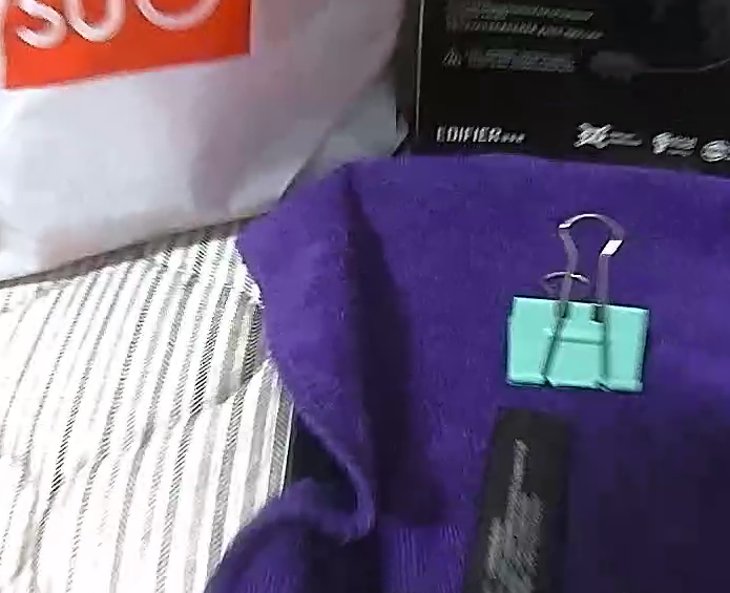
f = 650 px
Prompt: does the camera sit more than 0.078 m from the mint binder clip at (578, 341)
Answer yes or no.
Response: Yes

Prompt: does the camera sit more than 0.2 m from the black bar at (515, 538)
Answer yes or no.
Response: No

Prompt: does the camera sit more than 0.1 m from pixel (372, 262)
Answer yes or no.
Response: Yes

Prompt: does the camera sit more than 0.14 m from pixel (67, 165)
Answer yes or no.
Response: Yes

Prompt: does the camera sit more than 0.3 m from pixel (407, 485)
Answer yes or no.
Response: No

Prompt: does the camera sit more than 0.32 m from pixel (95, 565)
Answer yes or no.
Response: No

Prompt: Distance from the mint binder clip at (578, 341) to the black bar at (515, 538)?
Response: Approximately 0.069 m

